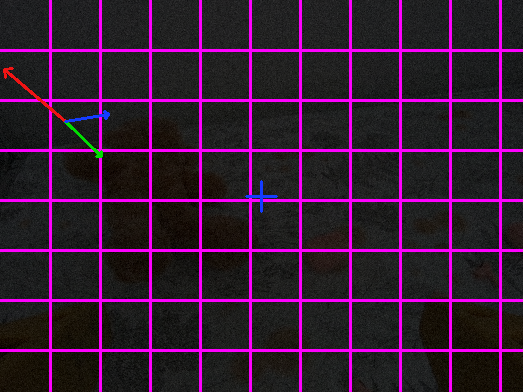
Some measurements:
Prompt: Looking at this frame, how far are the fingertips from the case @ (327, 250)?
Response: Approximately 30.6 cm.

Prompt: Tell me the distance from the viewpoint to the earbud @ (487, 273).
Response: Roughly 37.1 cm from the viewpoint.

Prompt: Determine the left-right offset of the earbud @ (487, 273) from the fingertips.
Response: 26.3 cm right, more or less.

